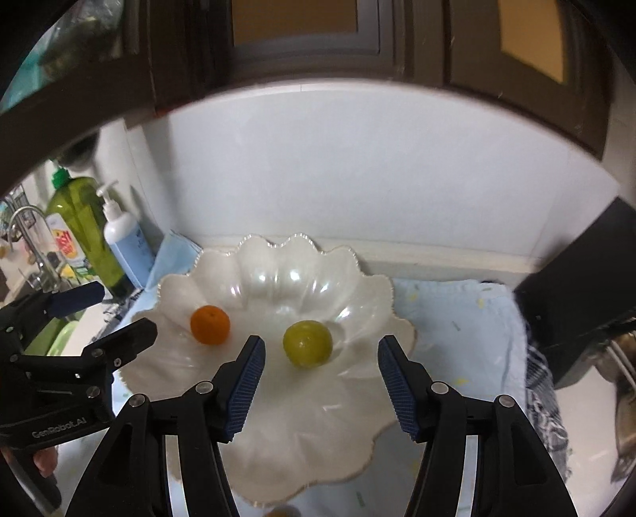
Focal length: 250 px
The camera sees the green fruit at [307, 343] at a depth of 215 mm.
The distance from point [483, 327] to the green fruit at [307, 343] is 214 mm.
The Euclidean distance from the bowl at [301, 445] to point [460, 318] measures 226 mm.
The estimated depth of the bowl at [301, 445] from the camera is 173 mm.
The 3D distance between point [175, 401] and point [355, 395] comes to 168 mm.
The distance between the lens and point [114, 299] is 304 mm.
